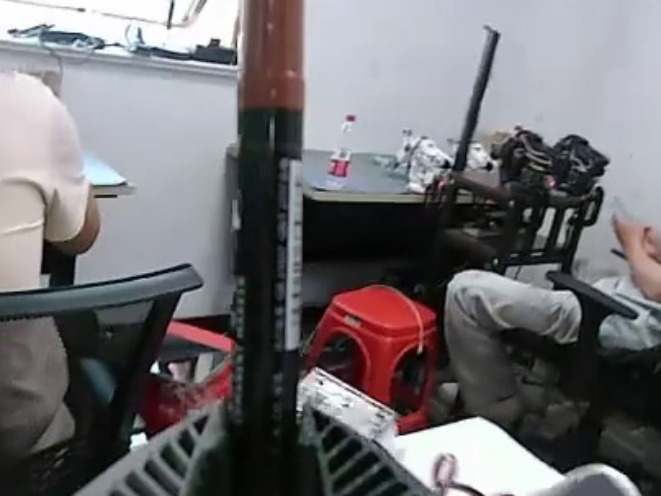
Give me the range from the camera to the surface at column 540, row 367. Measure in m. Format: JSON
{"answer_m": 2.20}
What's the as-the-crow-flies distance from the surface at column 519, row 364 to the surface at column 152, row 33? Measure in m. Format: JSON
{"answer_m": 1.57}
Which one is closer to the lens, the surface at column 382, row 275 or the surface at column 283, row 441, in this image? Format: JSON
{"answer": "surface at column 283, row 441"}
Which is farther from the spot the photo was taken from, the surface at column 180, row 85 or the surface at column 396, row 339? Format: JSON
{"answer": "surface at column 180, row 85"}
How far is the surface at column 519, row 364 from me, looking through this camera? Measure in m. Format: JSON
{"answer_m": 2.20}
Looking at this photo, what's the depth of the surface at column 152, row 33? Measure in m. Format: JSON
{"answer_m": 2.44}
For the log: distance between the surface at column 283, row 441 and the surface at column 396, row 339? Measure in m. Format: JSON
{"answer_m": 2.09}
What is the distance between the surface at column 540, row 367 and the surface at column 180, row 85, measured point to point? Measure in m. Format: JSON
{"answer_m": 1.50}
